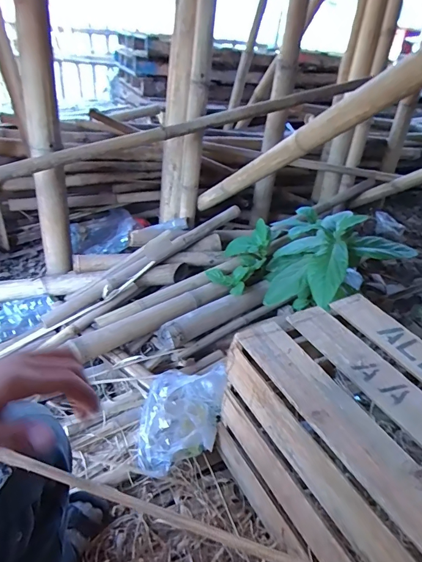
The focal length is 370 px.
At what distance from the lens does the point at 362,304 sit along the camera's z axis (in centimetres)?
82.1

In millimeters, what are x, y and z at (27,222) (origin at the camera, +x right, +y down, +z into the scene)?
(-782, -252, 1599)

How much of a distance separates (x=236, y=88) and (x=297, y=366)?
219.6cm

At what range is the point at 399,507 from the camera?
0.47m

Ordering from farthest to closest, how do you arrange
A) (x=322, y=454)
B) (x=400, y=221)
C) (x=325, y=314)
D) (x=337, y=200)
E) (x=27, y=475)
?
(x=400, y=221)
(x=337, y=200)
(x=325, y=314)
(x=322, y=454)
(x=27, y=475)

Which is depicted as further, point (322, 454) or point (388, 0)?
point (388, 0)

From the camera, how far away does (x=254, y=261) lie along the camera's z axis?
1.32m

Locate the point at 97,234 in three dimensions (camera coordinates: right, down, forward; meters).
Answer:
(-0.494, -0.201, 1.632)

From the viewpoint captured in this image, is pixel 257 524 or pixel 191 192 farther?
pixel 191 192

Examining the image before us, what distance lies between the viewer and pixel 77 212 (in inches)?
63.85

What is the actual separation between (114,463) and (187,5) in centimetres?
132.3

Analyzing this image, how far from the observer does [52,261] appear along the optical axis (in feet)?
4.68

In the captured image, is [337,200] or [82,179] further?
[337,200]

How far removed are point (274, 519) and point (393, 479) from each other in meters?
0.34

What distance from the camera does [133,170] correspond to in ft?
5.38

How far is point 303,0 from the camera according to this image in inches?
51.63

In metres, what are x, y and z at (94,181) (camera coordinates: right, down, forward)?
(-0.482, -0.411, 1.549)

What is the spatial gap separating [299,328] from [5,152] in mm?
1184

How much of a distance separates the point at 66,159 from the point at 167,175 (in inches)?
17.87

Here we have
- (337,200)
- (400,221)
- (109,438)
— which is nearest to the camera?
(109,438)

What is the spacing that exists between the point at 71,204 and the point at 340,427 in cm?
135.3

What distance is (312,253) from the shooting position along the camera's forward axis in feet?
3.83

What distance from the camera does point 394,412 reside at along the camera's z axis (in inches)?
23.13
